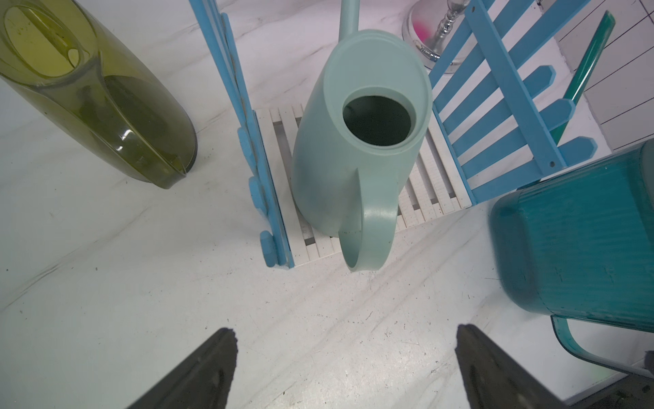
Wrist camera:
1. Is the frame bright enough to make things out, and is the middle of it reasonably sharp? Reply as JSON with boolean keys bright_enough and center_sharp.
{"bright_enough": true, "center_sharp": true}
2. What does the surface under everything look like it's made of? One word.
Marble
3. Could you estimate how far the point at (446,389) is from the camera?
Looks like 0.295 m.
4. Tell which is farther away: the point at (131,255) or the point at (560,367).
The point at (560,367), by depth.
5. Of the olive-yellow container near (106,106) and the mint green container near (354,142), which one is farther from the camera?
The olive-yellow container, it's more distant.
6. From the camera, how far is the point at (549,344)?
Somewhere near 0.333 m.
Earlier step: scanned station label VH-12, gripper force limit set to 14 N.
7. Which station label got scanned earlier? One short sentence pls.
The scanned station label was VH-12.
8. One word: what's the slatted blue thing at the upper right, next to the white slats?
Fence
